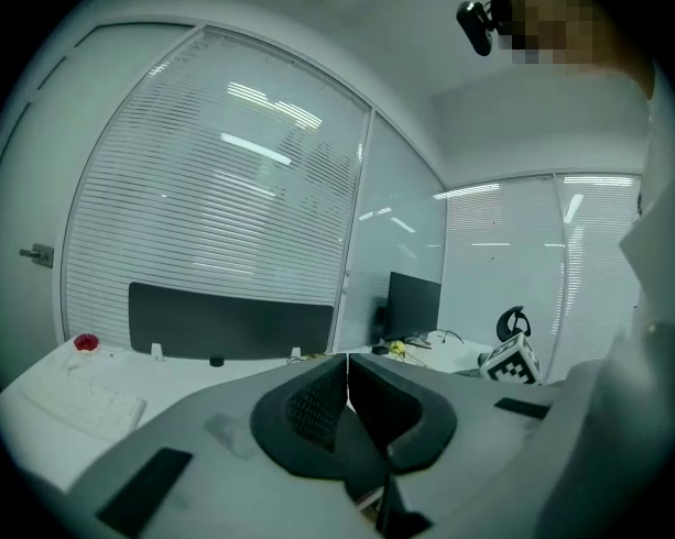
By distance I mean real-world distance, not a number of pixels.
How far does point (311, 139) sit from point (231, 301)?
79.7 cm

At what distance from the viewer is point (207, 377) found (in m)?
0.384

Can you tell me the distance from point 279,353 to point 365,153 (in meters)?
1.141

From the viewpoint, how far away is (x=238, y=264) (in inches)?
22.05

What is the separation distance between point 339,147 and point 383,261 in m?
0.698

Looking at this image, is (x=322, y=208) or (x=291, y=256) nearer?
(x=291, y=256)

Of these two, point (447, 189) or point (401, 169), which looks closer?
point (401, 169)

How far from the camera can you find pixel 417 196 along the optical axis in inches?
48.22

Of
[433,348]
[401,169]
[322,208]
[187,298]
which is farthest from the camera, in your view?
[401,169]

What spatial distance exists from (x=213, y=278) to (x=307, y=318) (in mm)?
397

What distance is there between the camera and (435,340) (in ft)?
3.768

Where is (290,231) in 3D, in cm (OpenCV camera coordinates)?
(-19.6, -15.8, 67.1)

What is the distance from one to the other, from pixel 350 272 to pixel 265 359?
0.554 meters

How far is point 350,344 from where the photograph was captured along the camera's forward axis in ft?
2.880

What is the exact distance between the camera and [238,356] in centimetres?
52.5

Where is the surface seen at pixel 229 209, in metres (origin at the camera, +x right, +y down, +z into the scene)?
(-0.391, -0.219, 0.530)

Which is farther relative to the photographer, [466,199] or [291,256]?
[466,199]

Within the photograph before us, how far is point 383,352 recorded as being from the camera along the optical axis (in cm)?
75.3

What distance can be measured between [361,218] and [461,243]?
1234 mm

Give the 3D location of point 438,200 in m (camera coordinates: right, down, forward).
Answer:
(1.024, -0.708, 1.468)

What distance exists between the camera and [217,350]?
48.2cm

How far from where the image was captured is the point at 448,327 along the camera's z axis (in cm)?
140.0

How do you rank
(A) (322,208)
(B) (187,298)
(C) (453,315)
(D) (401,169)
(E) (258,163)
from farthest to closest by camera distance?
(C) (453,315)
(D) (401,169)
(A) (322,208)
(E) (258,163)
(B) (187,298)
